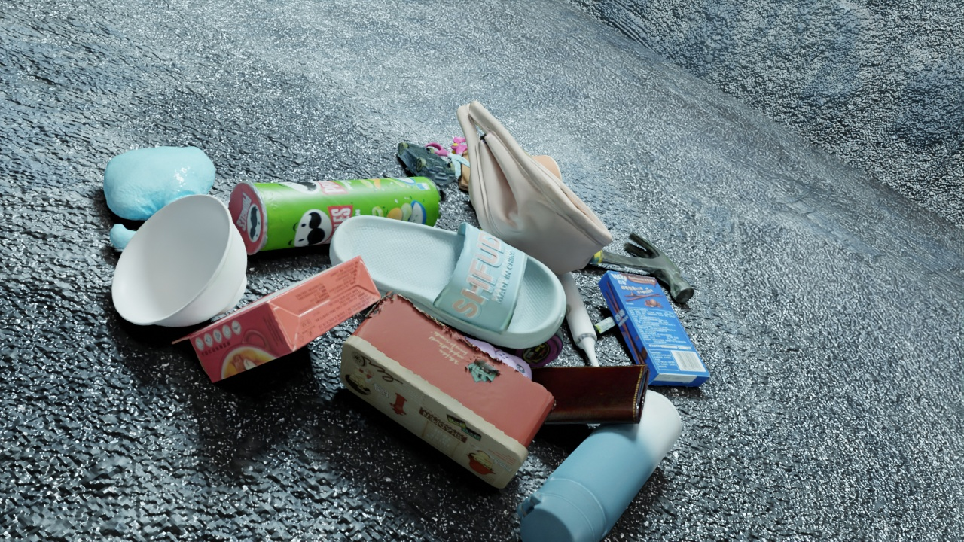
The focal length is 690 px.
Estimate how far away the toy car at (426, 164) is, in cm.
97.0
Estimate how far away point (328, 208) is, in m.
0.716
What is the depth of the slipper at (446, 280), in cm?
68.1
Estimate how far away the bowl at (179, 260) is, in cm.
57.5
